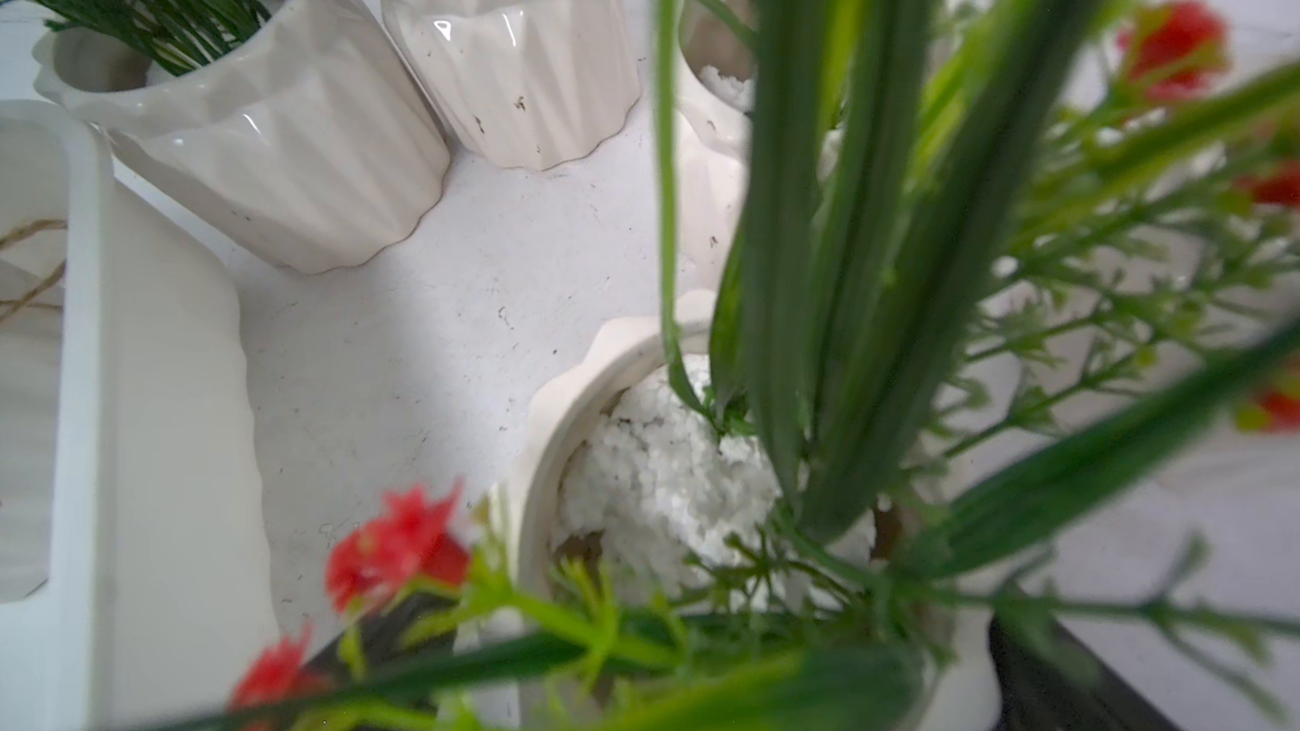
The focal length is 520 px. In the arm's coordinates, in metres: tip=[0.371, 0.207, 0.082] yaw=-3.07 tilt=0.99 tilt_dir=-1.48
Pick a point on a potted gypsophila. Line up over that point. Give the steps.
Potted gypsophila: pixel (235, 71)
Where the gripper would land: (715, 602)
Offset right in the image ≈ -0.137 m
Offset up in the image ≈ 0.122 m
Image right, in the arm's axes = (cos(yaw), sin(yaw)) = (cos(-3.07), sin(-3.07)) = (-0.997, -0.072)
Image up, in the arm's axes = (-sin(yaw), cos(yaw)) = (0.072, -0.997)
Move = offset right · image right + offset up · image up = -0.137 · (-0.997, -0.072) + 0.122 · (0.072, -0.997) = (0.145, -0.112) m
Goal = tip + move = (0.371, 0.207) + (0.145, -0.112) = (0.516, 0.095) m
Distance to move = √(0.145² + (-0.112)²) = 0.183 m
Already lined up (within 0.02 m)? 0.183 ≥ 0.02, so no
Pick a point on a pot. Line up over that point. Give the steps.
Pot: pixel (291, 141)
Where the gripper would land: (715, 602)
Offset right in the image ≈ -0.136 m
Offset up in the image ≈ 0.119 m
Image right, in the arm's axes = (cos(yaw), sin(yaw)) = (cos(-3.07), sin(-3.07)) = (-0.997, -0.072)
Image up, in the arm's axes = (-sin(yaw), cos(yaw)) = (0.072, -0.997)
Move = offset right · image right + offset up · image up = -0.136 · (-0.997, -0.072) + 0.119 · (0.072, -0.997) = (0.144, -0.109) m
Goal = tip + move = (0.371, 0.207) + (0.144, -0.109) = (0.515, 0.098) m
Distance to move = √(0.144² + (-0.109)²) = 0.181 m
Already lined up (within 0.02 m)? 0.181 ≥ 0.02, so no
